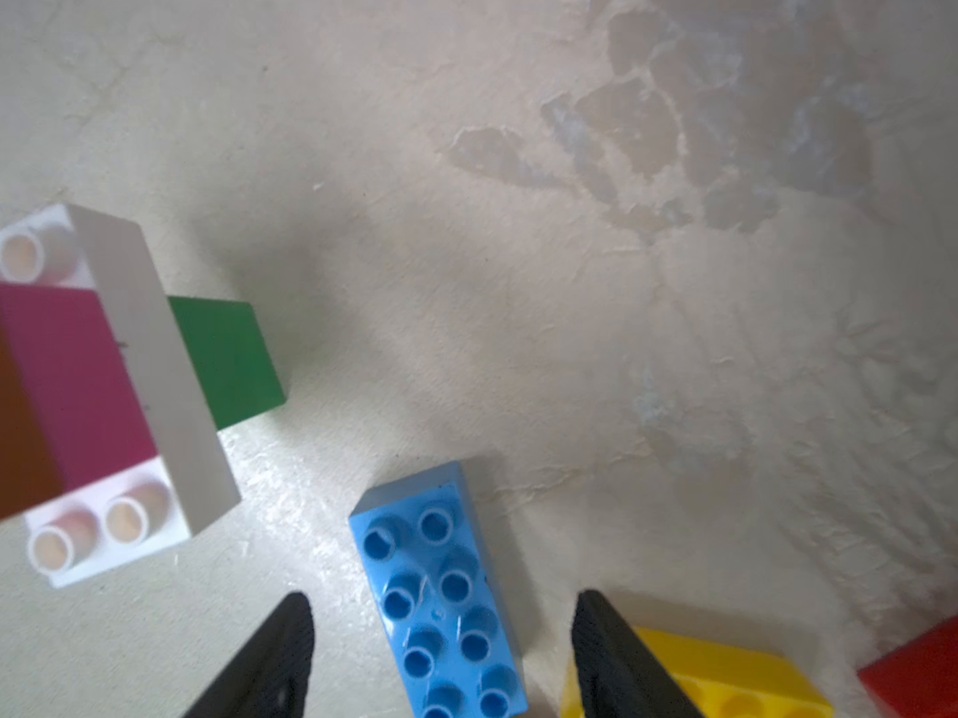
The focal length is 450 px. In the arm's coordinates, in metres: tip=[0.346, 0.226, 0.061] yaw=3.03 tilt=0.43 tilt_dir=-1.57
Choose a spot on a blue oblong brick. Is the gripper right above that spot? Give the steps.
Blue oblong brick: at (437, 601)
Where the gripper would land: (450, 563)
Offset right in the image ≈ -0.004 m
Offset up in the image ≈ -0.011 m
Image right, in the arm's axes = (cos(yaw), sin(yaw)) = (cos(3.03), sin(3.03)) = (-0.994, 0.111)
Image up, in the arm's axes = (-sin(yaw), cos(yaw)) = (-0.111, -0.994)
Move = offset right × image right + offset up × image up = -0.004 × (-0.994, 0.111) + (-0.011) × (-0.111, -0.994) = (0.005, 0.010) m
Goal = tip + move = (0.346, 0.226) + (0.005, 0.010) = (0.351, 0.236) m
Length of the move = √(0.005² + 0.010²) = 0.011 m
Lined up (within 0.02 m)? 0.011 < 0.02, so yes
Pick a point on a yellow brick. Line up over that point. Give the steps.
Yellow brick: at (739, 686)
Where the gripper would land: (450, 563)
Offset right in the image ≈ 0.078 m
Offset up in the image ≈ -0.030 m
Image right, in the arm's axes = (cos(yaw), sin(yaw)) = (cos(3.03), sin(3.03)) = (-0.994, 0.111)
Image up, in the arm's axes = (-sin(yaw), cos(yaw)) = (-0.111, -0.994)
Move = offset right × image right + offset up × image up = 0.078 × (-0.994, 0.111) + (-0.030) × (-0.111, -0.994) = (-0.074, 0.038) m
Goal = tip + move = (0.346, 0.226) + (-0.074, 0.038) = (0.272, 0.264) m
Length of the move = √((-0.074)² + 0.038²) = 0.083 m
Lined up to begin with (within 0.02 m)? 0.083 ≥ 0.02, so no
